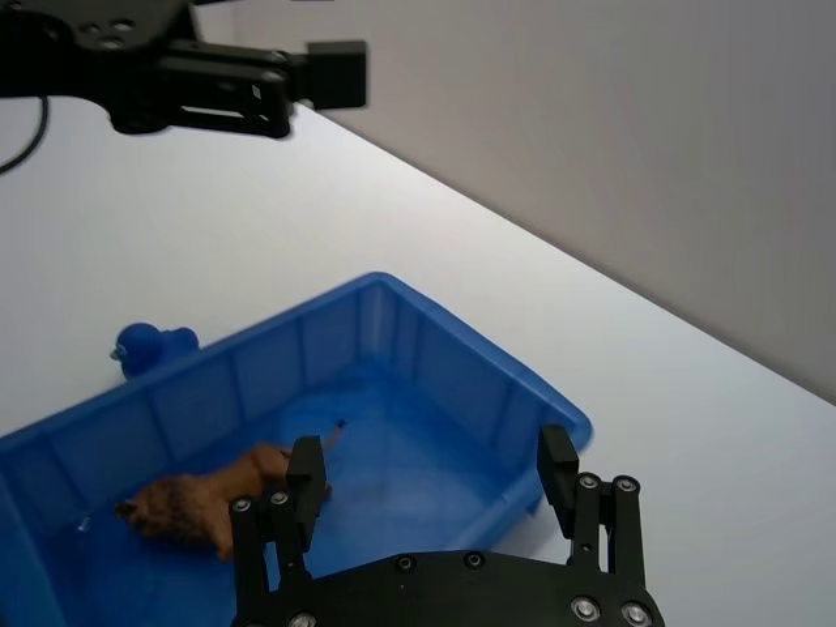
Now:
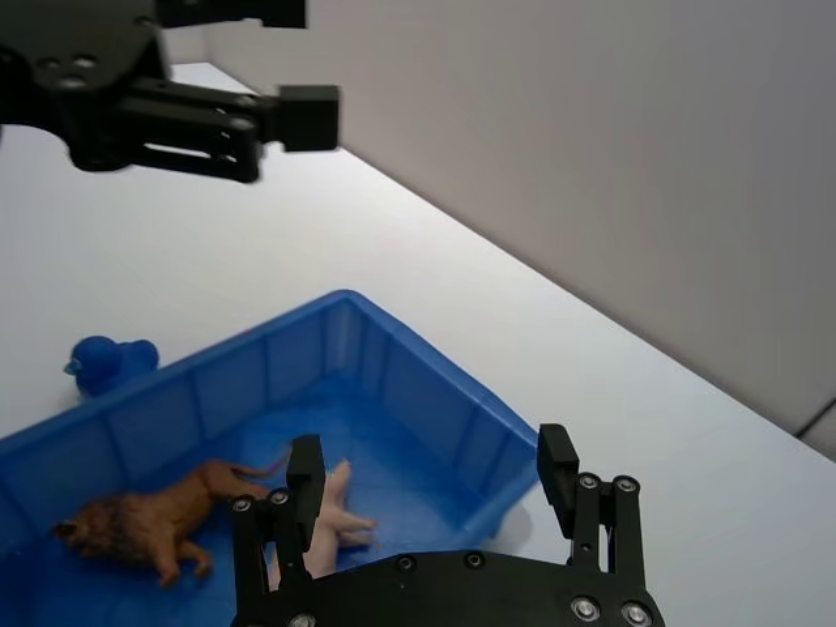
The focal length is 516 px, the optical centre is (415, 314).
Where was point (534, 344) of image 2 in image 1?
[570, 326]
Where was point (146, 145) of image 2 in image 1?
[183, 108]
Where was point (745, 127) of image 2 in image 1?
[786, 90]
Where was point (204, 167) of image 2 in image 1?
[238, 127]
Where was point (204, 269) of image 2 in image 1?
[239, 262]
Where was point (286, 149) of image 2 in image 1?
[316, 108]
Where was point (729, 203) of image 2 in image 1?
[771, 172]
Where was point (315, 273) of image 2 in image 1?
[347, 263]
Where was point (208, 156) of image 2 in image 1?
[241, 116]
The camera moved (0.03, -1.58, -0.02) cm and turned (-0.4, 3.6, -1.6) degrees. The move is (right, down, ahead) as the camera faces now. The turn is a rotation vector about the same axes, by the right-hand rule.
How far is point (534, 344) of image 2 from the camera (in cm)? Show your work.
Match in image 1: (570, 326)
Lens distortion: small
With the camera's turn undone = (570, 326) rotated by (0.4, -3.6, 1.6) degrees = (535, 326)
Disparity in y = 326 − 344 = -18 px
Pixels from centre = 326 − 314 = 12 px
Depth = (focal length × move down − pixels from centre × move ahead) ÷ disparity = (516 × (-1.58) − 12 × (-0.02)) ÷ (-18) = (-815.28 − (-0.24)) ÷ (-18) = -815.04 ÷ (-18) = 45.3 cm
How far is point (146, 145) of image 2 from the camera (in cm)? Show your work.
Match in image 1: (183, 108)
Lens distortion: small
With the camera's turn undone = (183, 108) rotated by (0.4, -3.6, 1.6) degrees = (148, 90)
Disparity in y = 90 − 145 = -55 px
Pixels from centre = 90 − 314 = -224 px
Depth = (focal length × move down − pixels from centre × move ahead) ÷ disparity = (516 × (-1.58) − (-224) × (-0.02)) ÷ (-55) = (-815.28 − 4.48) ÷ (-55) = -819.76 ÷ (-55) = 14.9 cm
